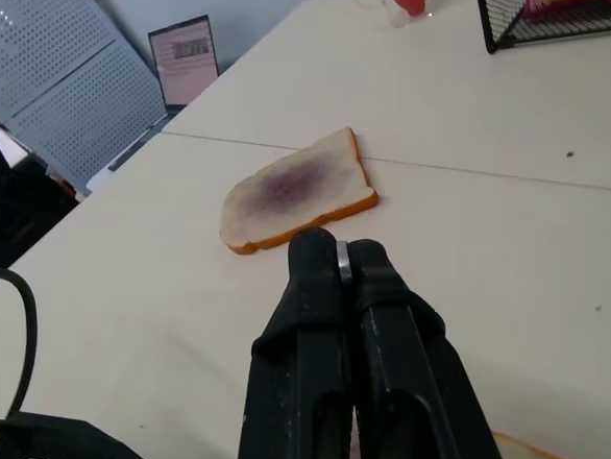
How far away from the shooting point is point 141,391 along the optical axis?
0.284m

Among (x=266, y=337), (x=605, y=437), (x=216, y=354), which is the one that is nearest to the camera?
(x=266, y=337)

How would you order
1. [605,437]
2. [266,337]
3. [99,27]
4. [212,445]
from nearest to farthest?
1. [266,337]
2. [605,437]
3. [212,445]
4. [99,27]

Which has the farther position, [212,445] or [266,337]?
[212,445]

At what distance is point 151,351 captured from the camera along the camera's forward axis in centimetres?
30.9

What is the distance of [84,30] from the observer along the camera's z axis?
1344 millimetres

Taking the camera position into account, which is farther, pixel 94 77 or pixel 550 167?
pixel 94 77

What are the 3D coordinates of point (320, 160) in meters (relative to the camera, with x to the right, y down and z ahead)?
(0.013, -0.060, 0.359)

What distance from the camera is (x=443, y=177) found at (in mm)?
292

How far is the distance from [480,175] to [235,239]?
19.1 cm

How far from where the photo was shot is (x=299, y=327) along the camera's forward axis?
6.6 cm

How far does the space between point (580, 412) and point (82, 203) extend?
2.087 ft

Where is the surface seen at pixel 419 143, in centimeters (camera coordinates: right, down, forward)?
(9.2, -6.9, 33.2)

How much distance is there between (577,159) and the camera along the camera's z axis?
0.827 ft

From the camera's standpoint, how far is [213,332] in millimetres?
291

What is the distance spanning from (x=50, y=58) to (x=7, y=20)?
145 mm

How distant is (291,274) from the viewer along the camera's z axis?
85 millimetres

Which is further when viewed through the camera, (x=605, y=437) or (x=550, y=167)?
(x=550, y=167)

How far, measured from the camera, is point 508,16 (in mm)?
385

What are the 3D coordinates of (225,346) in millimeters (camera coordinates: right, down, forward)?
(-54, 79, 277)

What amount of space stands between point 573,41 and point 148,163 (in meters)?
0.522

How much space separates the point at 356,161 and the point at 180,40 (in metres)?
0.871

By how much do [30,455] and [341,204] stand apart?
22.8 cm
